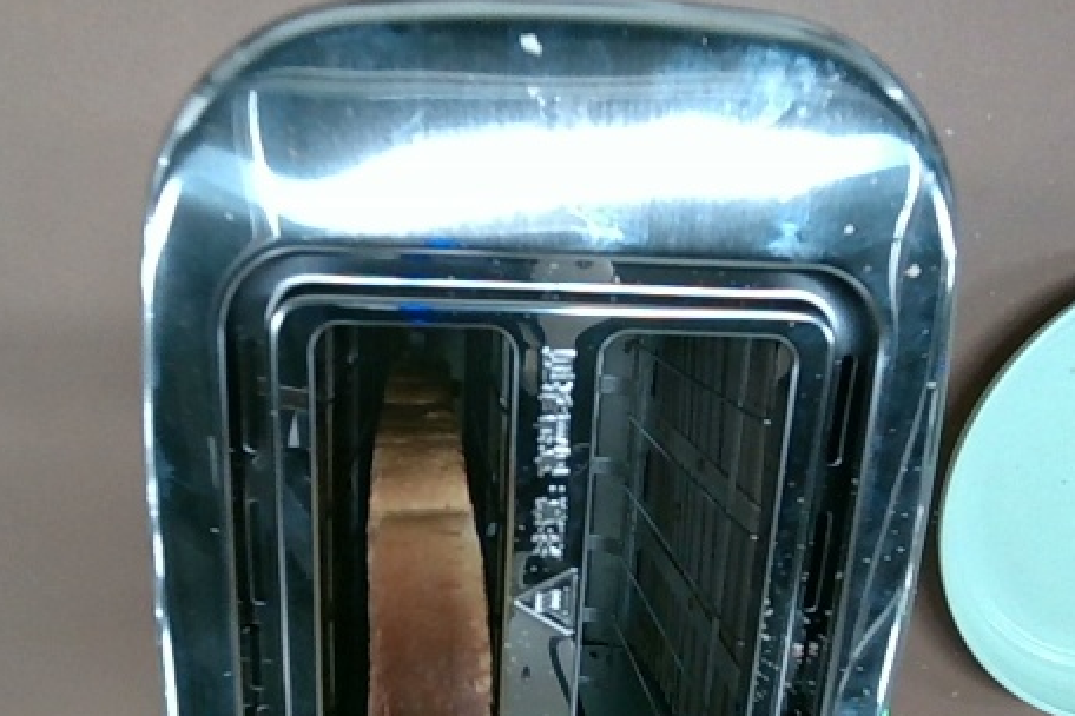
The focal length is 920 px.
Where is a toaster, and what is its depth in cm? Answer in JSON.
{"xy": [656, 224], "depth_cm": 15.8}
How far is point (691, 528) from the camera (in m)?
0.231
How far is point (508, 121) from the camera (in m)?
0.152
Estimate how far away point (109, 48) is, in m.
0.309
